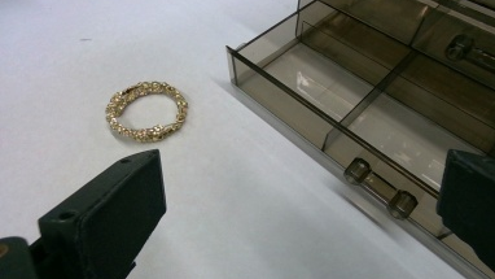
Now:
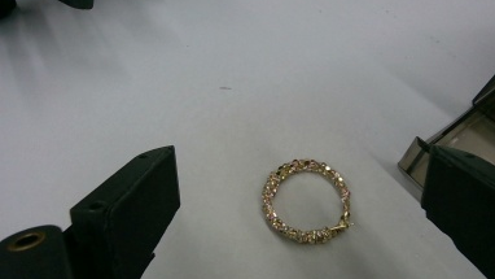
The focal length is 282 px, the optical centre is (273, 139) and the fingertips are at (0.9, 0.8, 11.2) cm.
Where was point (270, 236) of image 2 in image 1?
[114, 142]
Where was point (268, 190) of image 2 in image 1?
[116, 109]
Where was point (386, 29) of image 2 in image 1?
out of view
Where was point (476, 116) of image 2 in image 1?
[296, 44]
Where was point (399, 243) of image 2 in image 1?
[224, 133]
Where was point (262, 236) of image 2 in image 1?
[107, 143]
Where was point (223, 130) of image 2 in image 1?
[80, 71]
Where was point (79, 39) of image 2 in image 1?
out of view
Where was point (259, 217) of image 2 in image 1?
[106, 130]
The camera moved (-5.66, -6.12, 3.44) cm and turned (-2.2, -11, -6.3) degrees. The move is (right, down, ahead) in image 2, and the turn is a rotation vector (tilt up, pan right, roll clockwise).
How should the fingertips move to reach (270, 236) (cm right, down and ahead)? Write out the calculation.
Match in image 1: (114, 142)
Lens distortion: small
Without the rotation = (114, 142) rotated by (2.2, 11, 6.3) degrees = (180, 118)
Parallax in y = 118 - 236 = -118 px
Pixels from centre = 118 - 139 = -21 px
Depth = (focal length · move down - pixels from centre · move ahead) / parallax = (282 · (-6.12) - (-21) · 3.44) / (-118) = (-1725.84 - (-72.24)) / (-118) = -1653.6 / (-118) = 14.0 cm
Right of the camera = (x - centre x) · depth / focal length = (270 - 273) · 14.0 / 282 = -0.1 cm
Down from the camera = (y - centre y) · depth / focal length = (236 - 139) · 14.0 / 282 = 4.8 cm
From the fingertips = (right, down, depth) - fingertips = (-0.1, 4.8, 14.0) - (0.9, 0.8, 11.2) = (-1.0, 4.0, 2.8) cm
Is that point where the fingertips would close? no
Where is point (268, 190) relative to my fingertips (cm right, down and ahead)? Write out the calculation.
Match in image 1: (116, 109)
Lens distortion: small
Without the rotation = (116, 109) rotated by (2.2, 11, 6.3) degrees = (184, 88)
Parallax in y = 88 - 190 = -102 px
Pixels from centre = 88 - 139 = -51 px
Depth = (focal length · move down - pixels from centre · move ahead) / parallax = (282 · (-6.12) - (-51) · 3.44) / (-102) = (-1725.84 - (-175.44)) / (-102) = -1550.4 / (-102) = 15.2 cm
Right of the camera = (x - centre x) · depth / focal length = (268 - 273) · 15.2 / 282 = -0.3 cm
Down from the camera = (y - centre y) · depth / focal length = (190 - 139) · 15.2 / 282 = 2.7 cm
From the fingertips = (right, down, depth) - fingertips = (-0.3, 2.7, 15.2) - (0.9, 0.8, 11.2) = (-1.2, 1.9, 4.0) cm
Is that point where the fingertips would close? no
